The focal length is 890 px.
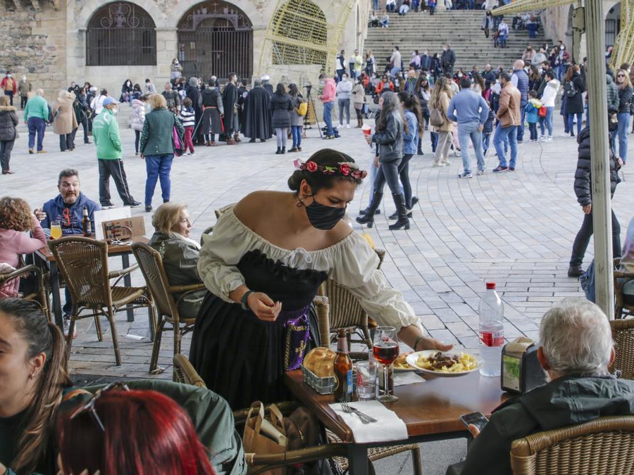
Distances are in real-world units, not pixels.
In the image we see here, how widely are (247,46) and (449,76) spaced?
8469 millimetres

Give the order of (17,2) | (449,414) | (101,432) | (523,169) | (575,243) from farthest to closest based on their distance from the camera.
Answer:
(17,2) > (523,169) > (575,243) > (449,414) > (101,432)

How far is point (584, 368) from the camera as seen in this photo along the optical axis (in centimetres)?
249

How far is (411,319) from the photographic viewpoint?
3.51 m

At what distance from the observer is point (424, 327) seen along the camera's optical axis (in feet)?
20.3

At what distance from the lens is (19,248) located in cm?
607

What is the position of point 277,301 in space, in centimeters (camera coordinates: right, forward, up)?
(-15, 349, -25)

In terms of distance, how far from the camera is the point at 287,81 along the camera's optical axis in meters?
27.8

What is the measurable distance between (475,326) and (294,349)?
2910mm

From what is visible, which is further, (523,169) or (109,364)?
(523,169)

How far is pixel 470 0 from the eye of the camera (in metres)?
35.4

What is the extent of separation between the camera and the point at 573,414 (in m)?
2.34

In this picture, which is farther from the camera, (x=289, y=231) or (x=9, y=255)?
(x=9, y=255)

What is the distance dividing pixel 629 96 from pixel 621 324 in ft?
41.9

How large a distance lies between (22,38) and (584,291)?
30.3 meters

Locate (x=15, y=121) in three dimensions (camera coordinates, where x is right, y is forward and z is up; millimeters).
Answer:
(-5374, 15965, 2071)

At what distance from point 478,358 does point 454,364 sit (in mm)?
251

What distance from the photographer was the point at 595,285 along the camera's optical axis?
13.8 ft

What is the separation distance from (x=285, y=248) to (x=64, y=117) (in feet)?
56.6

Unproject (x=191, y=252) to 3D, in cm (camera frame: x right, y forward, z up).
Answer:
(-76, 542, -9)

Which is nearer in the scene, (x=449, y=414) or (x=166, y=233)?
(x=449, y=414)

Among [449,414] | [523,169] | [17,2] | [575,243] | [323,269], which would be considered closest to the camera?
[449,414]

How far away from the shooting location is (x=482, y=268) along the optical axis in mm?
8010
